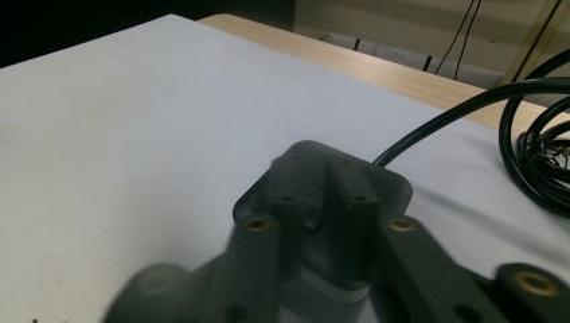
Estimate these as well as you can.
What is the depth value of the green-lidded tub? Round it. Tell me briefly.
I can't answer that: there isn't a green-lidded tub in the photo.

